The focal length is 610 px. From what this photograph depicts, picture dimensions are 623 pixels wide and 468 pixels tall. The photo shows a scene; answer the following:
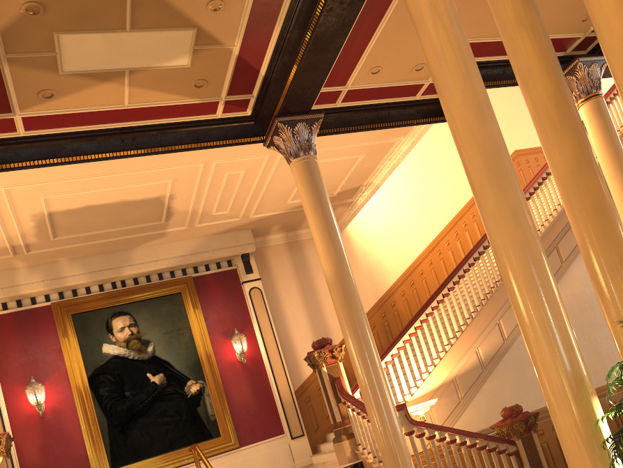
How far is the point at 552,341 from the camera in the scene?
413 centimetres

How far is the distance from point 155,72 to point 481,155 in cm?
390

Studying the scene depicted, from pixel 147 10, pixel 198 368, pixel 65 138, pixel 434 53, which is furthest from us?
pixel 198 368

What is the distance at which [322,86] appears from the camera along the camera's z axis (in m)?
7.56

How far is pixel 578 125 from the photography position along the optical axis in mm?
4950

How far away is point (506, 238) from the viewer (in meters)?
4.41

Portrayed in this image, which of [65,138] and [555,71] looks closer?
[555,71]

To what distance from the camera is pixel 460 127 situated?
4.72m

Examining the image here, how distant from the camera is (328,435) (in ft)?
37.9

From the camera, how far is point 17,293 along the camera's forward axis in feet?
34.8

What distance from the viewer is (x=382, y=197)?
1436 centimetres

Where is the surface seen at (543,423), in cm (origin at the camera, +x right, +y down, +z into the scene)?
(369, 294, 900)

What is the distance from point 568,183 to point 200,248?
8.18m

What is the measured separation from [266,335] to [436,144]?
22.2 feet

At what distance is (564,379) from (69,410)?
8.94 m

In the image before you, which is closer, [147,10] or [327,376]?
[147,10]

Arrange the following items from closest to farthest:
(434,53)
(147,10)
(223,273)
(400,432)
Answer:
(434,53), (147,10), (400,432), (223,273)

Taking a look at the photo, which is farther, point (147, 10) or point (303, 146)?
point (303, 146)

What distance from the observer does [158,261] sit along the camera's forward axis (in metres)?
11.6

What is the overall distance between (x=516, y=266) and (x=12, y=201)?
7107 millimetres

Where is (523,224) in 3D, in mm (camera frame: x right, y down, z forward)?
(1540, -73, 4406)

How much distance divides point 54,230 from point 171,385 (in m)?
3.36

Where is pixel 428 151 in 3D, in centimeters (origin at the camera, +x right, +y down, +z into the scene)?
(283, -198, 1528)
